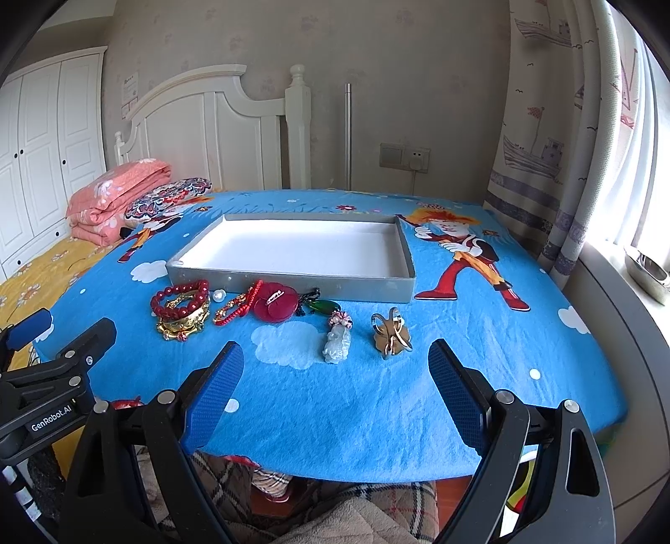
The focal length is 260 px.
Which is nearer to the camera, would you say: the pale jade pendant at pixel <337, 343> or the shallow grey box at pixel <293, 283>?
the pale jade pendant
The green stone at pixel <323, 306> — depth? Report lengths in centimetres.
25.4 cm
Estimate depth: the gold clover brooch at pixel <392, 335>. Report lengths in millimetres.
208 mm
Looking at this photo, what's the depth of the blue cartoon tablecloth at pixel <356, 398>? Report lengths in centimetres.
17.5 cm
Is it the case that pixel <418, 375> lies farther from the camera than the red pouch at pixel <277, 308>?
no
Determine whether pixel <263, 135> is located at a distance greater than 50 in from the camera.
no
